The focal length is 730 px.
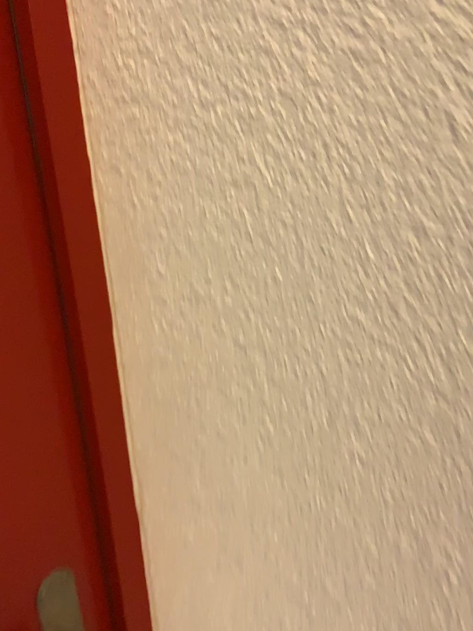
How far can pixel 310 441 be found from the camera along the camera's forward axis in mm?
446

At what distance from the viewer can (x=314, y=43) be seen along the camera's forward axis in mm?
352

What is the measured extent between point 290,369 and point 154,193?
14 cm

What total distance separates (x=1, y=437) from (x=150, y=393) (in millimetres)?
114

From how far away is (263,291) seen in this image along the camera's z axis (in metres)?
0.44

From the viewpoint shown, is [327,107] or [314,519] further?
[314,519]

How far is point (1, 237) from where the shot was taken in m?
0.49

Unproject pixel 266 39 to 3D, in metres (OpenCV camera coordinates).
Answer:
(0.01, -0.14, 0.37)

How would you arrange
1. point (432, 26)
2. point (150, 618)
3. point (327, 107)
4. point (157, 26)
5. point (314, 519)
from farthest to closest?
point (150, 618) > point (314, 519) > point (157, 26) > point (327, 107) > point (432, 26)

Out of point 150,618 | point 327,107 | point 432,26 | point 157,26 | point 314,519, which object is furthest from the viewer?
point 150,618

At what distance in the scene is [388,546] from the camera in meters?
0.44

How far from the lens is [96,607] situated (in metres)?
0.64

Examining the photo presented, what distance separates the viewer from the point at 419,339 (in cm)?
37

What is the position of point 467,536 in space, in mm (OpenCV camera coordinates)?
(124, 119, 399)

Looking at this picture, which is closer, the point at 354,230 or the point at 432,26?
the point at 432,26

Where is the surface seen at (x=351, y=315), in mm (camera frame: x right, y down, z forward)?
(62, 0, 397)

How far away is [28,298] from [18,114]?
128mm

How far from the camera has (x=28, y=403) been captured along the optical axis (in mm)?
542

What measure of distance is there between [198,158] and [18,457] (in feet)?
0.90

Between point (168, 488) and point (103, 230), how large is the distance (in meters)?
0.22

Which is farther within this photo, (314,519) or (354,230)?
(314,519)

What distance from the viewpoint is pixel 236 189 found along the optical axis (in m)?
0.42

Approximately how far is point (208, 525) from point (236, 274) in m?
0.22
